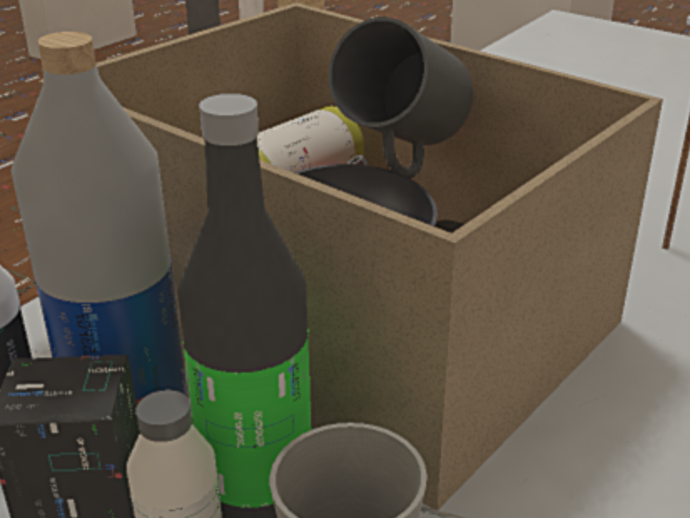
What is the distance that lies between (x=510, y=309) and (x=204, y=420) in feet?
0.712

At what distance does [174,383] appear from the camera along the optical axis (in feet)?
2.178

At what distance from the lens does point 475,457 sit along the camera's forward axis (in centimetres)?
66.5

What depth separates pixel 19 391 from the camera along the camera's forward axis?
57.1 centimetres

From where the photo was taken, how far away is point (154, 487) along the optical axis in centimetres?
53.3

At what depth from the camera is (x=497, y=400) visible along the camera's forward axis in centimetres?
66.1

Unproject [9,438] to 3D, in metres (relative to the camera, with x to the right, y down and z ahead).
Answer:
(-0.196, 0.105, 0.551)

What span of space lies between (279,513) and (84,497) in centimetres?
14.7

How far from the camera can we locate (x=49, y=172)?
55.6 cm

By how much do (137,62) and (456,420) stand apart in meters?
0.423

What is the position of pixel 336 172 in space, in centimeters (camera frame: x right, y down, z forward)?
(-0.7, -7.2, 76.9)

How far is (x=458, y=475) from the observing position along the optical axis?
0.652 meters

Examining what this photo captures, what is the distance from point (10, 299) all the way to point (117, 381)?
0.426 ft

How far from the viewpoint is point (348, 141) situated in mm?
890
